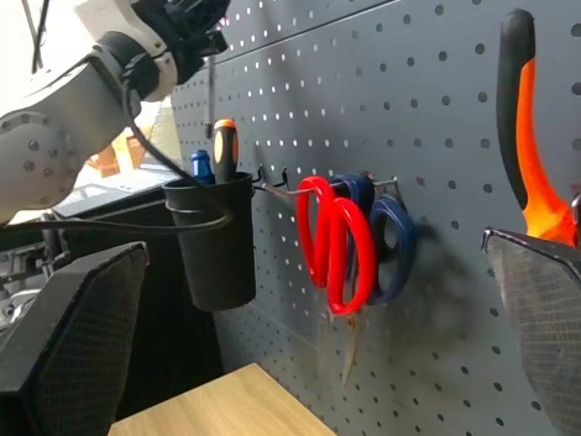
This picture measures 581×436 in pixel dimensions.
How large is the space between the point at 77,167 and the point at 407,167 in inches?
8.03

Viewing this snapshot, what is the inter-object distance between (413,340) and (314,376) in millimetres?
195

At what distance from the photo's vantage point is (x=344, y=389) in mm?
460

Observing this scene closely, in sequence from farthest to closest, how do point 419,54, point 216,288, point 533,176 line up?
point 216,288
point 419,54
point 533,176

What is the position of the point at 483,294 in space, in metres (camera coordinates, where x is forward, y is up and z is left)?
(0.278, -0.044, -0.111)

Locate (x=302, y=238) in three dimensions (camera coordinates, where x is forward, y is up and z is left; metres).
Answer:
(0.380, -0.017, -0.009)

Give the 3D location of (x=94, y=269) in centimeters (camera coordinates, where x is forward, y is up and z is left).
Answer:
(8.0, -0.9, 3.3)

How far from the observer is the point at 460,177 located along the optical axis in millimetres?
270

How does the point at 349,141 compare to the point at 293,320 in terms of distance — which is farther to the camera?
the point at 293,320

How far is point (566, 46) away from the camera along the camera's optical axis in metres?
0.202

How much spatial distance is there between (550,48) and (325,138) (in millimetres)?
187

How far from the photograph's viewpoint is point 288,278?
1.664 feet

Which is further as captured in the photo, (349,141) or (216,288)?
(216,288)

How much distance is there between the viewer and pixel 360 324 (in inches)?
15.84

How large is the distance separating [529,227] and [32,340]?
0.624 feet

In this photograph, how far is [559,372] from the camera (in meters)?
0.080

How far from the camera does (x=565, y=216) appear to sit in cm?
19.0

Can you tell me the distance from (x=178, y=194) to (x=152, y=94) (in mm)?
110

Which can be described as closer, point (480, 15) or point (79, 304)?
point (79, 304)

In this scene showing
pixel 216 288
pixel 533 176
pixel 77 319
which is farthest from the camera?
pixel 216 288

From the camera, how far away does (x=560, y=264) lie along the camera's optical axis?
0.259 ft

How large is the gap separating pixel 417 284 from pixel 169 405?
0.404m

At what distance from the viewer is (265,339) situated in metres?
0.612
